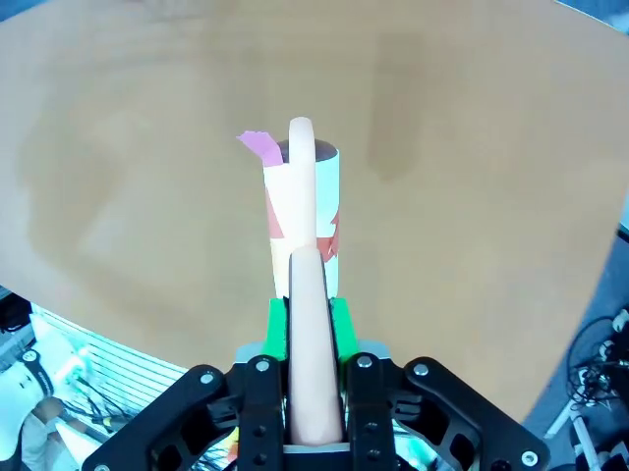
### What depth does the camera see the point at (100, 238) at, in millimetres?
491 millimetres.

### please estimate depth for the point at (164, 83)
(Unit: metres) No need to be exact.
0.39 metres.

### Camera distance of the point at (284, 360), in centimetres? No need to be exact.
13 centimetres.

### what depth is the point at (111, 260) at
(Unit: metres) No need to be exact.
0.50 metres.

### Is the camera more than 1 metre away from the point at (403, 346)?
No.

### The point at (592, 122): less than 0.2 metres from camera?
No.

